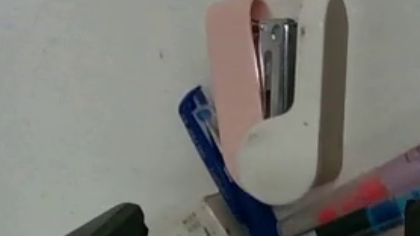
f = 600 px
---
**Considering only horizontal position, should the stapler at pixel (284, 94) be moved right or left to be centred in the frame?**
left

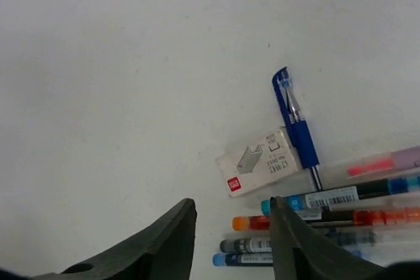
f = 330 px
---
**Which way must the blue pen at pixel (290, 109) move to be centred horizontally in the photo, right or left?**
left

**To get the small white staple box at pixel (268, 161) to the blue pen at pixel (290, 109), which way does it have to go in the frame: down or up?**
up

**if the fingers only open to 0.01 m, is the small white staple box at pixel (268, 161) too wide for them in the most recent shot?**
Yes.

